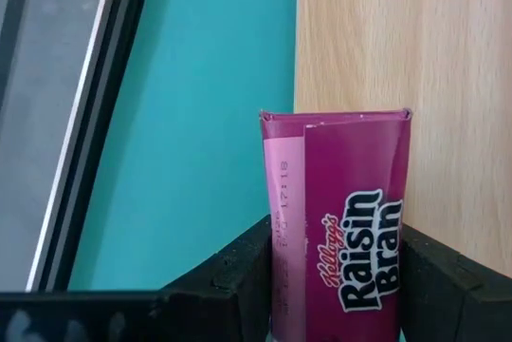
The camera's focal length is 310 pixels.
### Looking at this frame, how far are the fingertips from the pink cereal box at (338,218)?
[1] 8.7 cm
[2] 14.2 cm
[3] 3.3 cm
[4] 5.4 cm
[3] 3.3 cm

